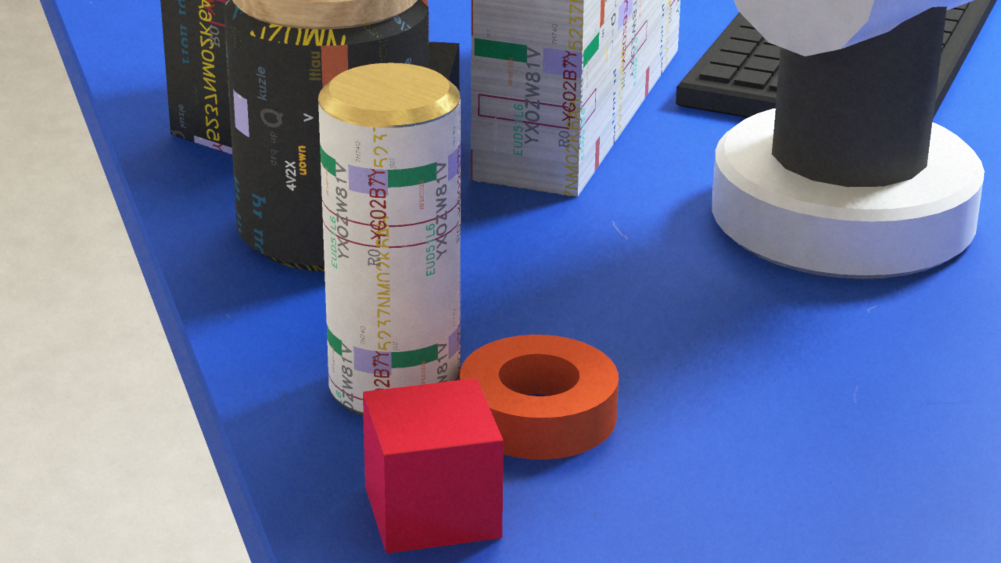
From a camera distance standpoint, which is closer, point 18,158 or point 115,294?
point 115,294

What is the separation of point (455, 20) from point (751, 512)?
50.5 centimetres

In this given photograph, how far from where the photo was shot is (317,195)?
879mm

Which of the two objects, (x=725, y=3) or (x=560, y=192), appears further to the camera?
(x=725, y=3)

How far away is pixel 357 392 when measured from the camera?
0.79m

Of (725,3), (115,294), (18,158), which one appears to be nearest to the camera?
(725,3)

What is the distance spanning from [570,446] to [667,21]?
1.274 feet

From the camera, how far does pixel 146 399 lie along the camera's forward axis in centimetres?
244.0

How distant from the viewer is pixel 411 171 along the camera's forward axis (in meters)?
0.74

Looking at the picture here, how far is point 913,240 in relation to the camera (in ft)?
2.93

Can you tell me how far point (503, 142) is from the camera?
0.97 metres

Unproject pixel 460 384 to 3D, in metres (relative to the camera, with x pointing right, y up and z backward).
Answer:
(-0.015, -0.038, -0.740)

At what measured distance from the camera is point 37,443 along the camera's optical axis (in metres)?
2.35

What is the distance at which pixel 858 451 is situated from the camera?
30.74 inches

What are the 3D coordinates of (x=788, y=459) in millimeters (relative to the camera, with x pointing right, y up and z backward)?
(111, -69, -776)

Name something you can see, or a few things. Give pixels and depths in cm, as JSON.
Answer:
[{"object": "cube", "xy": [433, 465], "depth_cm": 70.6}]

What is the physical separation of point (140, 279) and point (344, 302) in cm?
197.6

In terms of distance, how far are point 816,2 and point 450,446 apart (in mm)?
277
